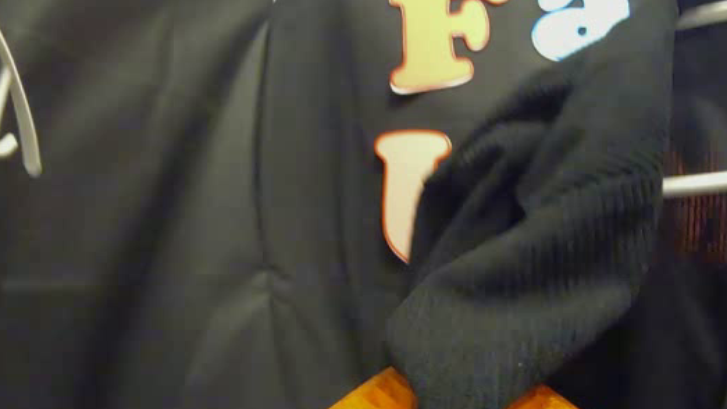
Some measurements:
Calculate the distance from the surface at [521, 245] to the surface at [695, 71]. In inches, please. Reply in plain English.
The surface at [521, 245] and the surface at [695, 71] sit about 5.9 inches from each other.

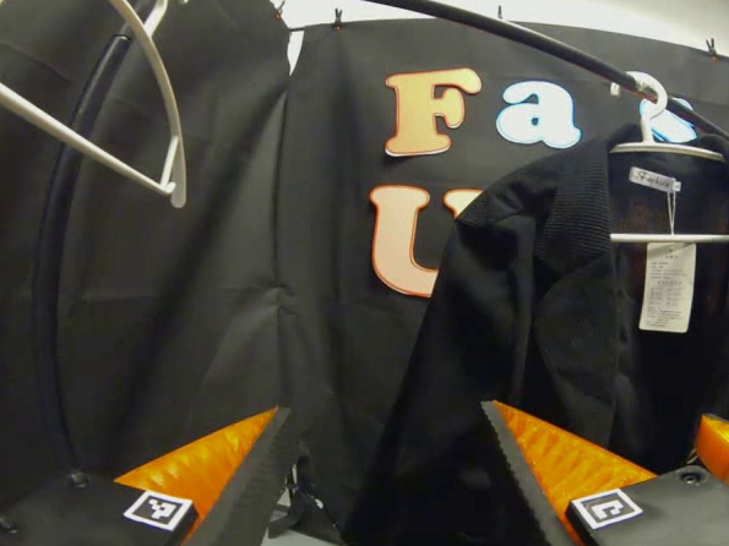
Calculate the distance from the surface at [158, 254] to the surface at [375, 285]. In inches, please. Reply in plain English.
The surface at [158, 254] and the surface at [375, 285] sit about 21.5 inches from each other.

